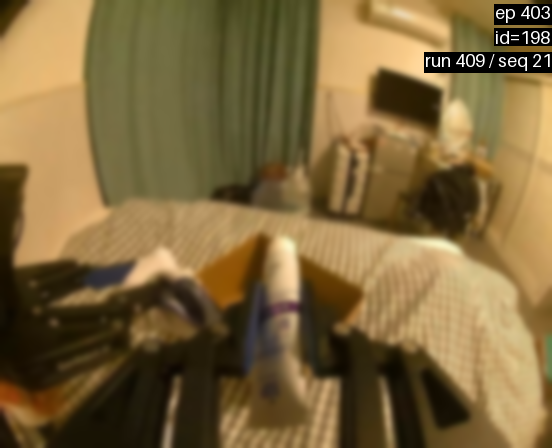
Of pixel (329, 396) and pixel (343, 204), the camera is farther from pixel (343, 204).
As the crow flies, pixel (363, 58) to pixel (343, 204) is 145 cm.
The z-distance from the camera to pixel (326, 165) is 217 cm.
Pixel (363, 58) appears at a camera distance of 157 cm.
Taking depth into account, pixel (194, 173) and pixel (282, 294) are 180 cm apart.
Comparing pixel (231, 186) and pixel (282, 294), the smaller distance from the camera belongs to pixel (282, 294).
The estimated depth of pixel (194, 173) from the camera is 172 cm.
